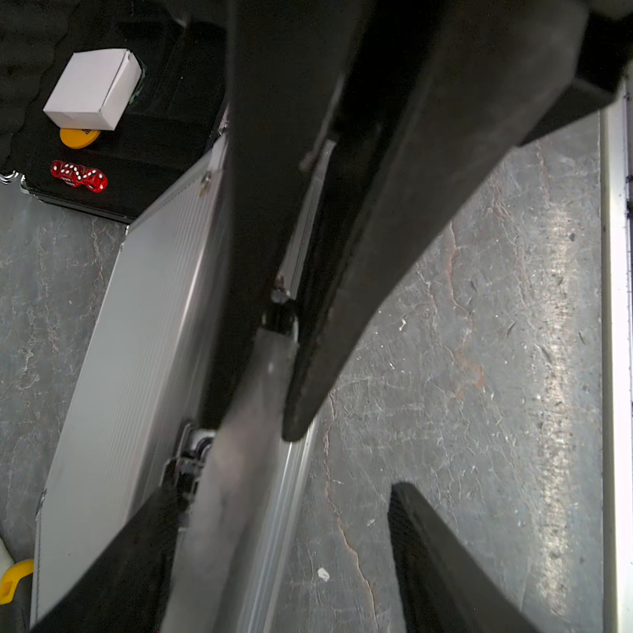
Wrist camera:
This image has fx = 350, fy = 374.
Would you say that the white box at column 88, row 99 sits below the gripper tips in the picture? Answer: no
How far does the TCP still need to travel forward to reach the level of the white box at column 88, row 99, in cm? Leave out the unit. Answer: 30.9
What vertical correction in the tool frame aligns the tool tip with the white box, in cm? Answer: up by 10.0
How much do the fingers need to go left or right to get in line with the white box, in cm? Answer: left by 17.9
